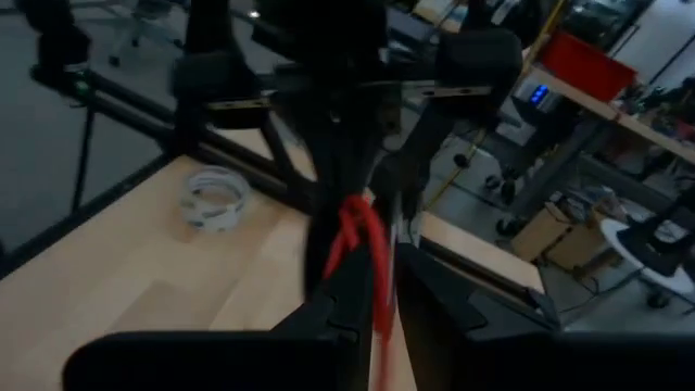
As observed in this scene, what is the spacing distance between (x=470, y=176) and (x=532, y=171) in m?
0.496

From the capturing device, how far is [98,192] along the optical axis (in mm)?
480

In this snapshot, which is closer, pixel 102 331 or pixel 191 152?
pixel 102 331

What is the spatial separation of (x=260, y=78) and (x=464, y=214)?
2381mm

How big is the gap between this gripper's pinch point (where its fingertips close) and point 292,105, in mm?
118

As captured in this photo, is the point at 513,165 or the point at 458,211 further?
the point at 513,165

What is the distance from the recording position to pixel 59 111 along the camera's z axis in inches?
64.44

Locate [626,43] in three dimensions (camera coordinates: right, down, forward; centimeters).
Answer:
(329.8, -183.7, 419.2)

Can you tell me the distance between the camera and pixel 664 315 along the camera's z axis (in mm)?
2533

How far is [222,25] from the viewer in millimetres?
482

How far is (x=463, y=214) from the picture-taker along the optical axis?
2423 millimetres

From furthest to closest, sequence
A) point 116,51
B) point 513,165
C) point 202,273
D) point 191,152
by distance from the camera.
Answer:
point 513,165 → point 116,51 → point 191,152 → point 202,273

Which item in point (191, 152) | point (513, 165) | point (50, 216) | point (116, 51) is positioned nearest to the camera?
point (191, 152)

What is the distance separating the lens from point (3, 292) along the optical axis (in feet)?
1.155

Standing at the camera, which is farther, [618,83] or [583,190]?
[583,190]

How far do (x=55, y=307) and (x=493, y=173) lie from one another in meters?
3.110

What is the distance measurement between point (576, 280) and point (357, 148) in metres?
2.687

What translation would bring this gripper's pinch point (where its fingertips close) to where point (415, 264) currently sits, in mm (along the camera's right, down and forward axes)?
(6, -2, -21)

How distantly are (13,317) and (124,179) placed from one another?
0.226 m

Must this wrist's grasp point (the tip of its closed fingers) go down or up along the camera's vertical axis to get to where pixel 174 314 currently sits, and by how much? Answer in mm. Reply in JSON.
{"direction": "down", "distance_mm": 116}

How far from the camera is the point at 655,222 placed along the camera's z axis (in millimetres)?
1464

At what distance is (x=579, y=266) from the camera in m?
2.343

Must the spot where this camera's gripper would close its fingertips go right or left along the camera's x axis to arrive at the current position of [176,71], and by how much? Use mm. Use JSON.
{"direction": "left", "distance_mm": 110}

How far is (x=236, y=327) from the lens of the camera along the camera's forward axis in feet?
1.378

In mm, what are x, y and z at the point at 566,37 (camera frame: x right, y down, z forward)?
(1158, -858, 1880)

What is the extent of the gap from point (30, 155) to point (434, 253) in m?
1.637

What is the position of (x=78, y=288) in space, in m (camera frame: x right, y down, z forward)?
(-0.297, 0.099, 0.381)
